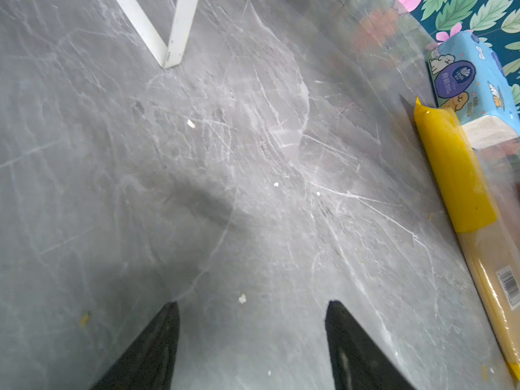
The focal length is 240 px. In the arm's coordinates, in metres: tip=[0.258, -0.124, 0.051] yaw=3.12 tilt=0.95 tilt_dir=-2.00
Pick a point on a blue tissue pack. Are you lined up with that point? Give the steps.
Blue tissue pack: at (472, 88)
Going straight down, the gripper lands at: (214, 308)
Error right in the picture ≈ 0.324 m
Error up in the picture ≈ 0.234 m
Picture right, in the arm's axes = (cos(yaw), sin(yaw)) = (cos(3.12), sin(3.12)) = (-1.000, 0.022)
Picture up, in the arm's axes = (-sin(yaw), cos(yaw)) = (-0.022, -1.000)
Move = error right × picture right + error up × picture up = 0.324 × (-1.000, 0.022) + 0.234 × (-0.022, -1.000) = (-0.329, -0.227) m
Target = tip + move = (0.258, -0.124) + (-0.329, -0.227) = (-0.071, -0.351) m
Distance to move = √((-0.329)² + (-0.227)²) = 0.400 m
Lined up (within 0.02 m)? 0.400 ≥ 0.02, so no
